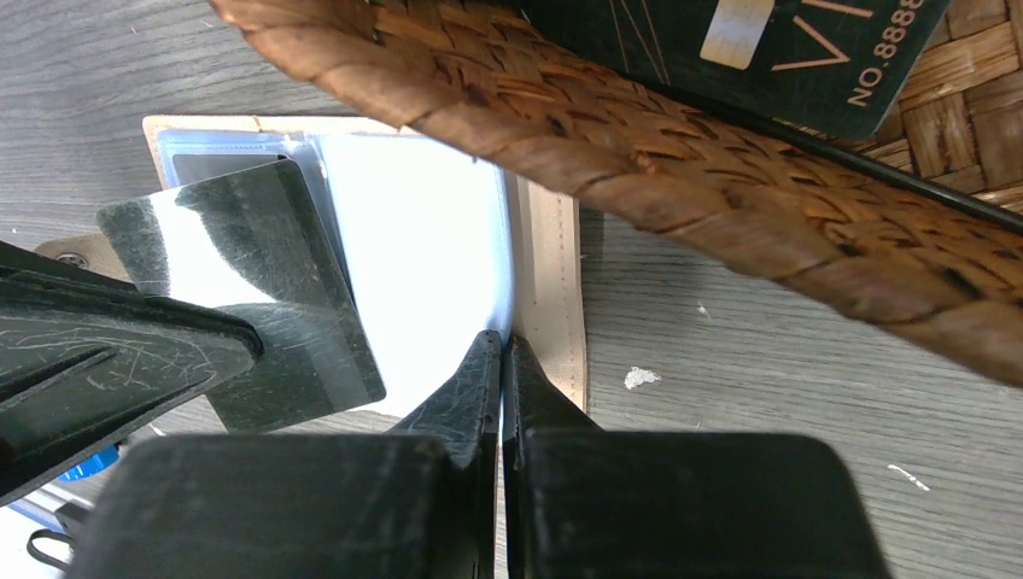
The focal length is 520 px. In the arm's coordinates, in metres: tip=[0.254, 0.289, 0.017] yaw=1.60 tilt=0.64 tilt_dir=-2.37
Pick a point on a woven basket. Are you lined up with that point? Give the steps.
Woven basket: pixel (438, 65)
Where the gripper would land if lowered straight down: (513, 340)
Offset right in the picture ≈ 0.027 m, ignoring height (the point only appears left of the landing spot because of the viewpoint)
Offset up in the picture ≈ 0.076 m
Picture right, in the arm's axes = (cos(yaw), sin(yaw)) = (cos(1.60), sin(1.60)) = (-0.029, 1.000)
Picture up, in the arm's axes = (-sin(yaw), cos(yaw)) = (-1.000, -0.029)
Move = offset right × picture right + offset up × picture up = 0.027 × (-0.029, 1.000) + 0.076 × (-1.000, -0.029) = (-0.077, 0.025) m
New position = tip + move = (0.254, 0.289) + (-0.077, 0.025) = (0.177, 0.314) m
Length of the move = √((-0.077)² + 0.025²) = 0.081 m
Lined up (within 0.02 m)? 0.081 ≥ 0.02, so no
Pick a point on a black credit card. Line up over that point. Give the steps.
Black credit card: pixel (804, 60)
Where the gripper would land if lowered straight down: (513, 340)
Offset right in the picture ≈ 0.061 m
Offset up in the picture ≈ 0.077 m
Picture right, in the arm's axes = (cos(yaw), sin(yaw)) = (cos(1.60), sin(1.60)) = (-0.029, 1.000)
Picture up, in the arm's axes = (-sin(yaw), cos(yaw)) = (-1.000, -0.029)
Move = offset right × picture right + offset up × picture up = 0.061 × (-0.029, 1.000) + 0.077 × (-1.000, -0.029) = (-0.079, 0.059) m
New position = tip + move = (0.254, 0.289) + (-0.079, 0.059) = (0.175, 0.348) m
Length of the move = √((-0.079)² + 0.059²) = 0.099 m
Already lined up (within 0.02 m)? 0.099 ≥ 0.02, so no
